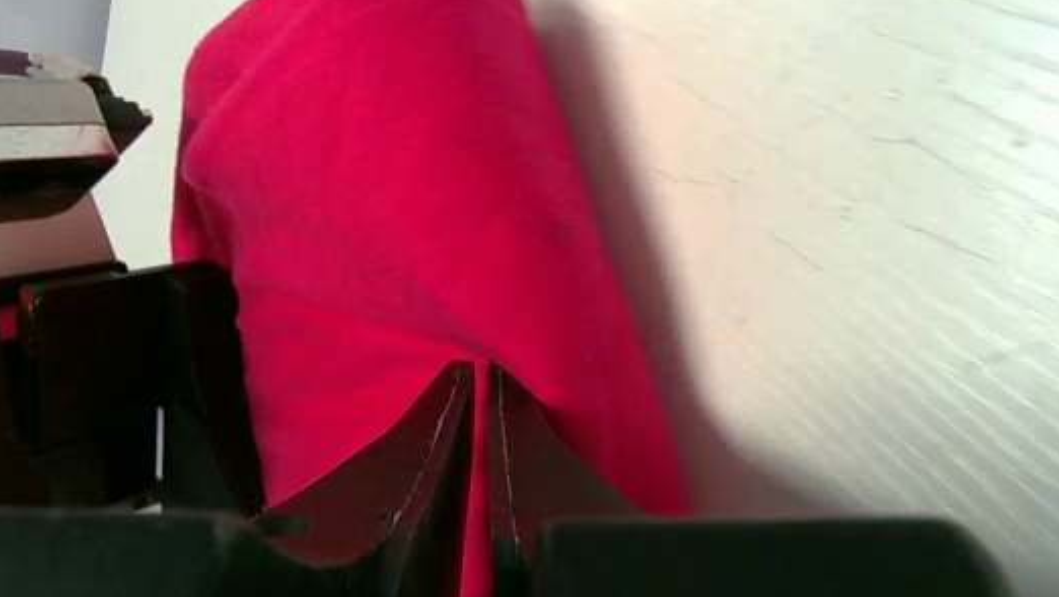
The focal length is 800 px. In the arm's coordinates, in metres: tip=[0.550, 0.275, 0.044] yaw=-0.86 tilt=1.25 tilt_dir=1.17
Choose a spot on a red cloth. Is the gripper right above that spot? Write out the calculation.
Red cloth: at (382, 179)
Spot straight below the gripper: (574, 382)
Error right in the image ≈ -0.011 m
Error up in the image ≈ 0.039 m
Image right, in the arm's axes = (cos(yaw), sin(yaw)) = (cos(-0.86), sin(-0.86)) = (0.652, -0.758)
Image up, in the arm's axes = (-sin(yaw), cos(yaw)) = (0.758, 0.652)
Move = error right × image right + error up × image up = -0.011 × (0.652, -0.758) + 0.039 × (0.758, 0.652) = (0.022, 0.034) m
Target = tip + move = (0.550, 0.275) + (0.022, 0.034) = (0.572, 0.309) m
Distance to move = √(0.022² + 0.034²) = 0.040 m
Lined up (within 0.02 m)? 0.040 ≥ 0.02, so no
